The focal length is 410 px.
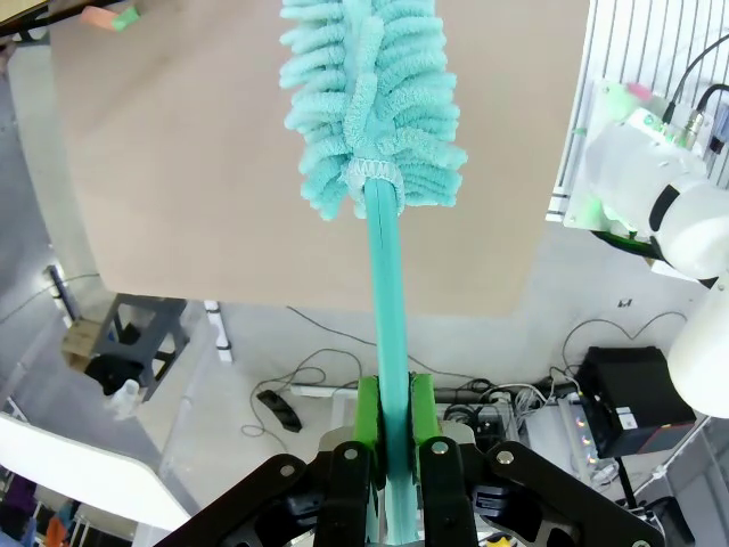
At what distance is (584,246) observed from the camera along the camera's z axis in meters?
1.475

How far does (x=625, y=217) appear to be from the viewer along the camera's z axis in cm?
47.3

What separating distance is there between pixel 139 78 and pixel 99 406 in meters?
2.746

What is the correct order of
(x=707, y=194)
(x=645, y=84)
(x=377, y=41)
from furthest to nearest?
1. (x=645, y=84)
2. (x=707, y=194)
3. (x=377, y=41)

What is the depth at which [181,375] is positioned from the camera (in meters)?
2.053

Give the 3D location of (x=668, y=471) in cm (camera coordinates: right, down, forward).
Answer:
(264.5, 162.5, 278.6)

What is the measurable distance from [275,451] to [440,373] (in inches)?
49.70

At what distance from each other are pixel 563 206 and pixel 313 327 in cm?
136.7

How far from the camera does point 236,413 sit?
87.51 inches

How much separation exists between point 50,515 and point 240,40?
17.651 ft

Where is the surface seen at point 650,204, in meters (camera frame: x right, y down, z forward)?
(0.320, -0.099, 0.396)

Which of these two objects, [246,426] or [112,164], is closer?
[112,164]

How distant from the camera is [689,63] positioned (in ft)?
1.381

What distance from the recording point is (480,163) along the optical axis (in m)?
0.416

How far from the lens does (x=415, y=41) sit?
127 mm

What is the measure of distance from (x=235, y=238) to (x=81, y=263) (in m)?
1.682

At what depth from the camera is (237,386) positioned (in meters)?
2.079

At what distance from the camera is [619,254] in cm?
148.5

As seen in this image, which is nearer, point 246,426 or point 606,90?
point 606,90

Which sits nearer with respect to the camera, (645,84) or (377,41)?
(377,41)

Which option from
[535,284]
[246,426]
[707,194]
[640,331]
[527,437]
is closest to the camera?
[707,194]

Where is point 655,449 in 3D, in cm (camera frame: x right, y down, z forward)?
(135.8, 76.8, 156.1)

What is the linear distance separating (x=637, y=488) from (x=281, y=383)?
3.337 meters
